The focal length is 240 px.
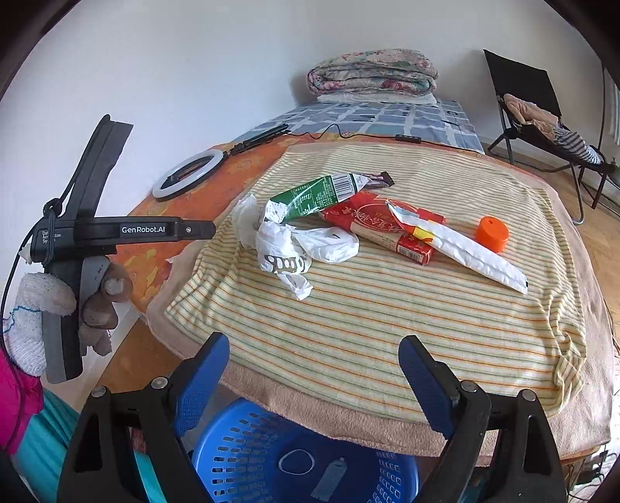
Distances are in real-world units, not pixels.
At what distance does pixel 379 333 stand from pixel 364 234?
0.119 metres

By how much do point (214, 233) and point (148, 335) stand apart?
0.672 m

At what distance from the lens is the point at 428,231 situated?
231 mm

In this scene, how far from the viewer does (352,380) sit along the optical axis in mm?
184

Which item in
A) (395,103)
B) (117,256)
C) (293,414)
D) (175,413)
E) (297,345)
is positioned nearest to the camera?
(175,413)

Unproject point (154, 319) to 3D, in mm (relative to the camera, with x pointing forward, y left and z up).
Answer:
(272, 218, -70)

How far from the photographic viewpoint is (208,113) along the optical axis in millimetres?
755

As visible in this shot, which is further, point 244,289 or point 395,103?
point 395,103

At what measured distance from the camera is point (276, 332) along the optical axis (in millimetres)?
227

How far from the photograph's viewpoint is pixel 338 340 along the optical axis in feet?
0.691

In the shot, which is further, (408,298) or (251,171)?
(251,171)

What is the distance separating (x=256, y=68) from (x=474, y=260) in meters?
1.275

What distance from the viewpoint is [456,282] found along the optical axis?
0.726 feet

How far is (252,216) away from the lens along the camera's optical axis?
11.63 inches

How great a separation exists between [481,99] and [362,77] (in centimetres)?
90.6

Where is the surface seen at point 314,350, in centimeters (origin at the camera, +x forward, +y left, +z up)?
(20.8, -0.2, -7.5)

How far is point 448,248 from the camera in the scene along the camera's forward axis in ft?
0.734

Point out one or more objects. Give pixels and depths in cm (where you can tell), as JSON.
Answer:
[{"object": "blue basket", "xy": [240, 457], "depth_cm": 26.1}, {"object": "white ring", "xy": [297, 461]}, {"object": "striped towel", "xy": [388, 317], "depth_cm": 21.5}, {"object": "small tube", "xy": [329, 478]}]
